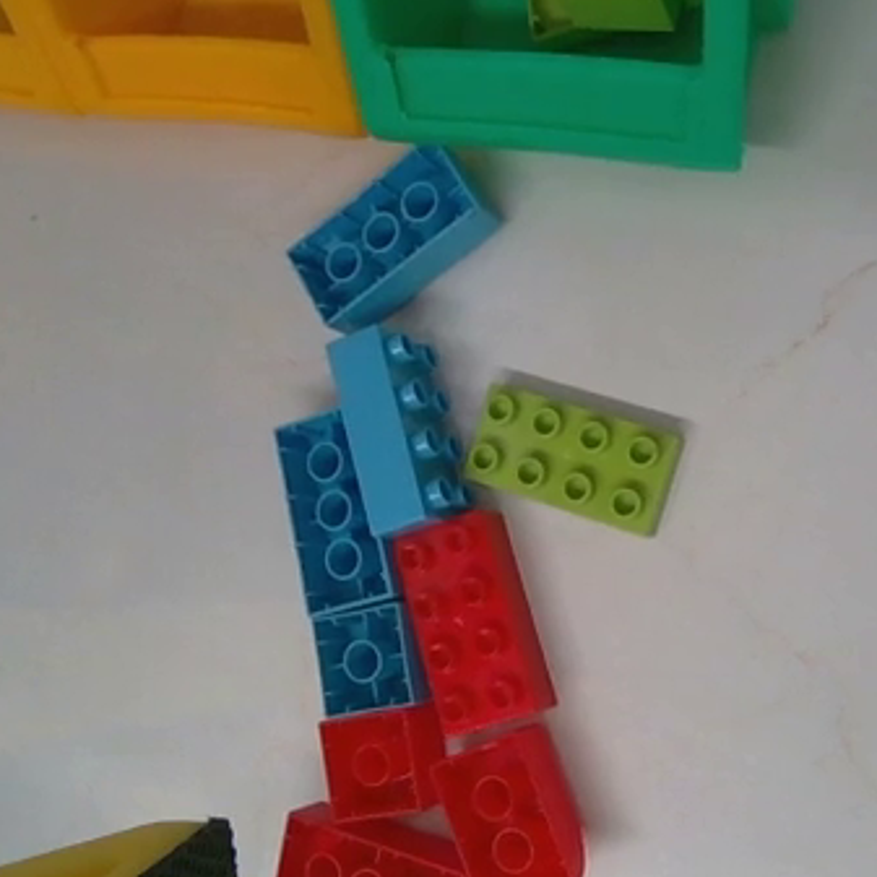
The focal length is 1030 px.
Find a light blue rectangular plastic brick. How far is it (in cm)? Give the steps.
Pixel: (394, 407)
Opposite edges: (375, 326), (422, 520)
Span in the image = sqrt((422 - 375)**2 + (520 - 326)**2) = 200 px
Physical span ~ 6.2 cm
Distance = focal length * physical span / span in the image = 1030 * 6.2 / 200 = 31.9 cm
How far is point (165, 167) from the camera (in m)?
0.387
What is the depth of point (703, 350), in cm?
31.1
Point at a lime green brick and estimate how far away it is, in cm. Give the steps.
Pixel: (566, 456)
Opposite edges: (480, 427), (671, 487)
Span in the image = sqrt((671 - 480)**2 + (487 - 427)**2) = 200 px
Physical span ~ 6.4 cm
Distance = focal length * physical span / span in the image = 1030 * 6.4 / 200 = 33.0 cm
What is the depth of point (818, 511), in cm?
29.7
